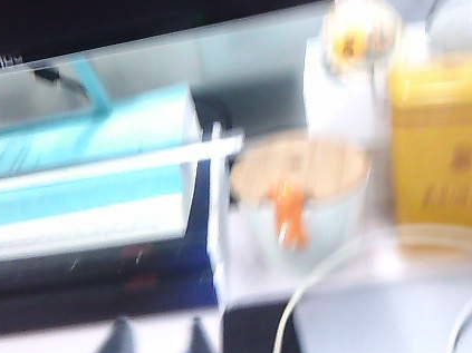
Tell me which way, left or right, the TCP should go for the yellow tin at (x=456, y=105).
right

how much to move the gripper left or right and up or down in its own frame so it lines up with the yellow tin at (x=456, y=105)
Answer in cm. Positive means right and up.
16, -8

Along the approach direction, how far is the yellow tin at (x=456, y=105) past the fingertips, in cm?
23

